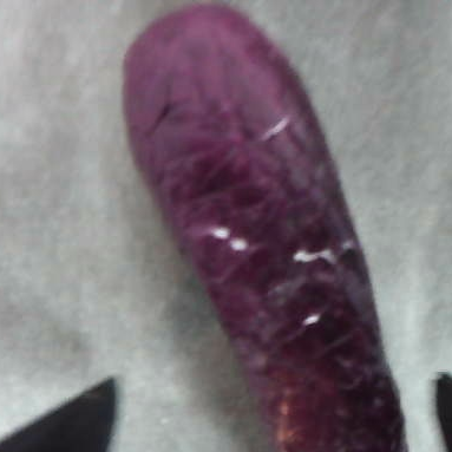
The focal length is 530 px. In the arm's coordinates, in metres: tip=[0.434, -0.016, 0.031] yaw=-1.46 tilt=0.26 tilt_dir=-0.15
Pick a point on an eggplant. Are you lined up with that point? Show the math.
Eggplant: at (255, 285)
Spot straight below the gripper: (276, 392)
Offset right in the picture ≈ -0.006 m
Offset up in the picture ≈ 0.029 m
Picture right, in the arm's axes = (cos(yaw), sin(yaw)) = (cos(-1.46), sin(-1.46)) = (0.111, -0.994)
Picture up, in the arm's axes = (-sin(yaw), cos(yaw)) = (0.994, 0.111)
Move = offset right × picture right + offset up × picture up = -0.006 × (0.111, -0.994) + 0.029 × (0.994, 0.111) = (0.028, 0.009) m
Goal = tip + move = (0.434, -0.016) + (0.028, 0.009) = (0.462, -0.007) m
Distance to move = √(0.028² + 0.009²) = 0.029 m
Lined up (within 0.02 m)? 0.029 ≥ 0.02, so no
